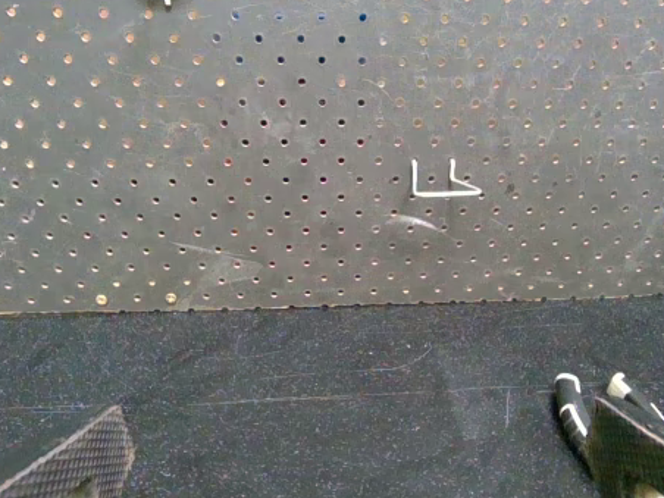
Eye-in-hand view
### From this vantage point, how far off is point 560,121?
0.328m

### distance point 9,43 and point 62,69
0.031m

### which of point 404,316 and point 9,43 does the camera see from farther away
Point 404,316

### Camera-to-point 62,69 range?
0.299m

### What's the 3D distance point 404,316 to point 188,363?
0.162m

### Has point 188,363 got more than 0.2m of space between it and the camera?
Yes

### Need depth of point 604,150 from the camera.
0.338m

